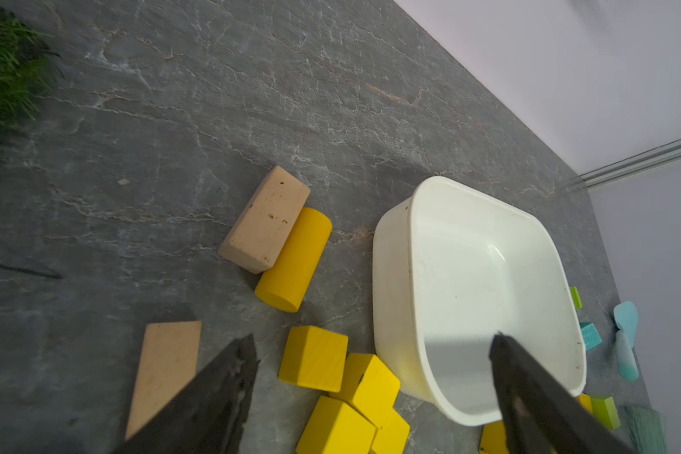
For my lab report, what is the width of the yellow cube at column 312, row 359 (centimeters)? Around 3.9 cm.
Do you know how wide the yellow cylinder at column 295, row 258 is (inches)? Around 1.0 in.
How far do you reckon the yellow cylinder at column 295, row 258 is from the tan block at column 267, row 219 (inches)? Around 1.2 in.
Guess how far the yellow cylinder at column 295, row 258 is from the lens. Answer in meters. Around 0.189 m.
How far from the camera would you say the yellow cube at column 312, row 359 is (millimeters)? Around 172 mm.
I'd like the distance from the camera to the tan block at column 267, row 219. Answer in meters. Around 0.185 m.
